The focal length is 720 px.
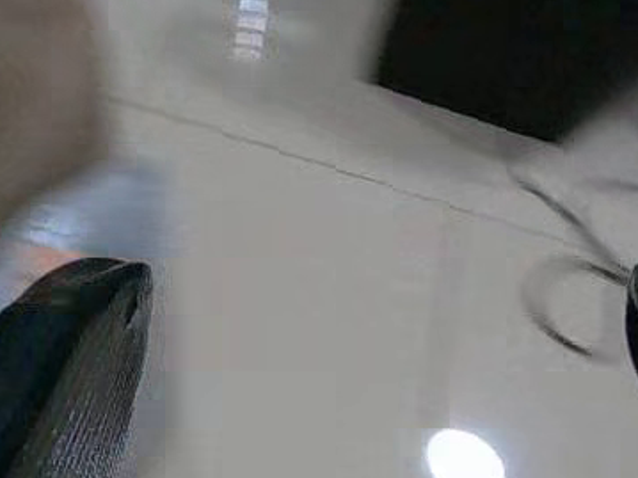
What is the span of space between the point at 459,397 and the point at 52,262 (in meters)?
0.567

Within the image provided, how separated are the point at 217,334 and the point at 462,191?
447mm

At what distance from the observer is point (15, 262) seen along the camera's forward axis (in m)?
0.497

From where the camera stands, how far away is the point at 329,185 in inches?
41.74

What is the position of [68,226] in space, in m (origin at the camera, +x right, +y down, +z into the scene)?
(-0.175, -0.009, 0.509)

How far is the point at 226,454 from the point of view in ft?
2.661

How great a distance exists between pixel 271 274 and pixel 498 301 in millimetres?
314

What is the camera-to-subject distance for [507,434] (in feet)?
2.881

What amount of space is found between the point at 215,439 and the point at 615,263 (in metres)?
0.640

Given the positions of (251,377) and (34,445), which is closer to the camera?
(34,445)

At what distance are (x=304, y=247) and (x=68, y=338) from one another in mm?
912

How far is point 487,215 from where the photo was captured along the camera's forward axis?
42.52 inches

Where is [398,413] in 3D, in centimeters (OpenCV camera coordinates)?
(9.6, 20.9, 87.2)

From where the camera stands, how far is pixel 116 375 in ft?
0.290

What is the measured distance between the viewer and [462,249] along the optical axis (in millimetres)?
1033

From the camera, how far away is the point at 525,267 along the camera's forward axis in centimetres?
103.3

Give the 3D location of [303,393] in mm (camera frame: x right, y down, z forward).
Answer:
(-19, 184, 866)

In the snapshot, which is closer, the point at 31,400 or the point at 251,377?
the point at 31,400

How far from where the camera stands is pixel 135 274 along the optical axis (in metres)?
0.099

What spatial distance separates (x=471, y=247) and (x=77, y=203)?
0.651 metres
